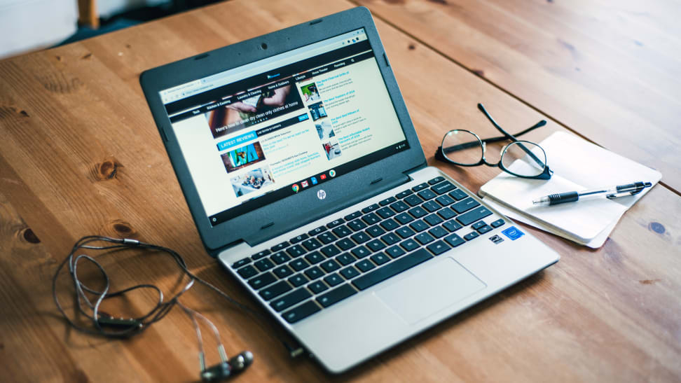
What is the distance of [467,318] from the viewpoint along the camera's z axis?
74 cm

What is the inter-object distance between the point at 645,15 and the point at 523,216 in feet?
3.05

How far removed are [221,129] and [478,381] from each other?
487mm

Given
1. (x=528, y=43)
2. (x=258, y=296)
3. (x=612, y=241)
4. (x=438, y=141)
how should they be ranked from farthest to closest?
(x=528, y=43), (x=438, y=141), (x=612, y=241), (x=258, y=296)

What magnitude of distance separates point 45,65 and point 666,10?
1577mm

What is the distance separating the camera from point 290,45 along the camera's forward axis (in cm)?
86

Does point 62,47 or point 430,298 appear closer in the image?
point 430,298

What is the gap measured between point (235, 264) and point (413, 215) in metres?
0.28

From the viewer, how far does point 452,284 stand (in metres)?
0.76

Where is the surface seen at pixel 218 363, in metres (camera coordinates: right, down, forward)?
(-0.15, 0.21, 0.69)

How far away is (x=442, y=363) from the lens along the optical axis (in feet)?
2.26

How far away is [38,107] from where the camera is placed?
3.51 ft

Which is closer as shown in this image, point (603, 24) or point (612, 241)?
point (612, 241)

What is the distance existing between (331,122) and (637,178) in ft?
1.82

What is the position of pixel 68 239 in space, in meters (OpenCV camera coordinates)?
(-0.41, 0.07, 0.84)

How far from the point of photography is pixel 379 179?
906 millimetres

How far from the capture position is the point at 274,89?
841 mm

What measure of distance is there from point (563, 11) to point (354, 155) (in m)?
0.93

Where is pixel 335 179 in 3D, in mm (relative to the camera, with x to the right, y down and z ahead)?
(-7, -19, 875)

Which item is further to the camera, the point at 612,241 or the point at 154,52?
the point at 154,52

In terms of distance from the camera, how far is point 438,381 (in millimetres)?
668

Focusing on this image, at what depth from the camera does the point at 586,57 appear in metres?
1.30

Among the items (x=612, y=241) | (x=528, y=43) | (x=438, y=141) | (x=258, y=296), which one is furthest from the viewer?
(x=528, y=43)
